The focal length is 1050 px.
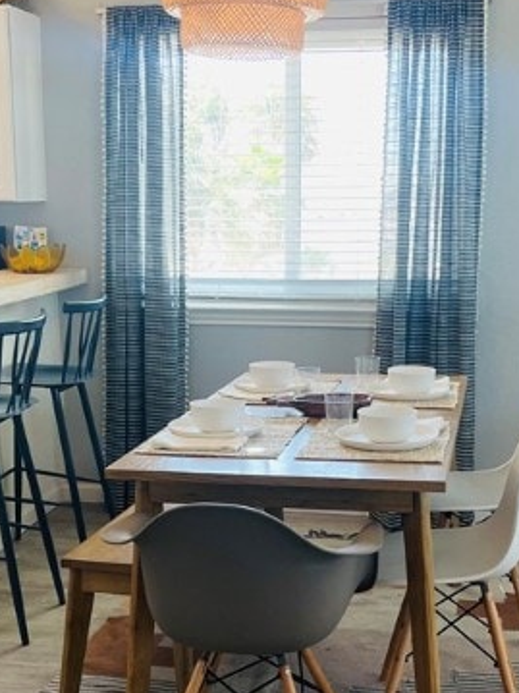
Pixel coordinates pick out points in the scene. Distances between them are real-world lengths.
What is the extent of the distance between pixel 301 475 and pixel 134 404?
228 cm

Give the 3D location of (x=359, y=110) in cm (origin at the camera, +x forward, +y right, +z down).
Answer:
(442, 41, -97)

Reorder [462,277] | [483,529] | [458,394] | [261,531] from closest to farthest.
[261,531] < [483,529] < [458,394] < [462,277]

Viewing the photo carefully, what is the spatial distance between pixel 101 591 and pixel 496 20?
2.79m

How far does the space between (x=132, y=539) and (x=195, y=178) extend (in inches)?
102

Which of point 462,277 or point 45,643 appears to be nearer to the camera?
point 45,643

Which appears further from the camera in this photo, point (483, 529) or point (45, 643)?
point (45, 643)

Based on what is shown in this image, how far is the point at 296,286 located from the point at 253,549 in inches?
100

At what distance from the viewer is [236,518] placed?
208 centimetres

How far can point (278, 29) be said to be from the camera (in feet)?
9.81

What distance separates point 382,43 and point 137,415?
1867 mm

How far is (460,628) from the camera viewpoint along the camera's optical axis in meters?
3.40

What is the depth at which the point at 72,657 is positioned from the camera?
2808 millimetres

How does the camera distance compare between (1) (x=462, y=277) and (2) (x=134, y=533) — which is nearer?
(2) (x=134, y=533)

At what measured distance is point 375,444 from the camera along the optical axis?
2.62 m

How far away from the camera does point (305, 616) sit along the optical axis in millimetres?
2194

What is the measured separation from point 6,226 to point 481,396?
2.22 metres

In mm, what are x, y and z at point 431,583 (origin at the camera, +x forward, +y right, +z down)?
(2463, 406, 561)

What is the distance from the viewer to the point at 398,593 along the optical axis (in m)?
3.70

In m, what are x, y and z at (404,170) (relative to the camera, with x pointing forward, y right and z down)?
(4.27, 0.58, -0.70)

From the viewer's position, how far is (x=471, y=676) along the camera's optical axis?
3045mm

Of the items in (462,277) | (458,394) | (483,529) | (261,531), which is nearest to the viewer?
(261,531)

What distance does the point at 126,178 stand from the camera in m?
4.50
